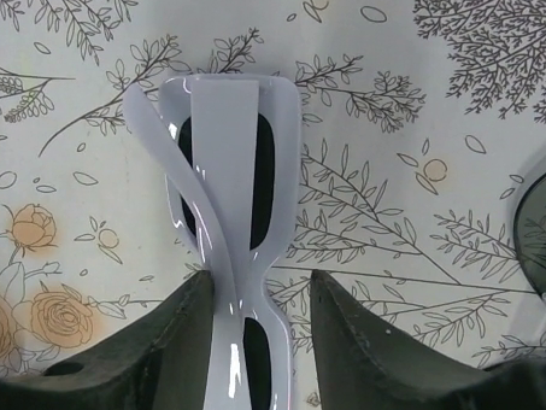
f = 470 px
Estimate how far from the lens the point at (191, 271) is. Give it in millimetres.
Roughly 174 millimetres.
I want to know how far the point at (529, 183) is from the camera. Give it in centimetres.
15.3 centimetres.
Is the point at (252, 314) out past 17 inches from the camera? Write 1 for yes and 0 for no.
0
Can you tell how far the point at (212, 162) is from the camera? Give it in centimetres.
Estimated at 14.6 centimetres.
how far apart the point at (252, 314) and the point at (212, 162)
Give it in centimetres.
Around 6.0 centimetres.
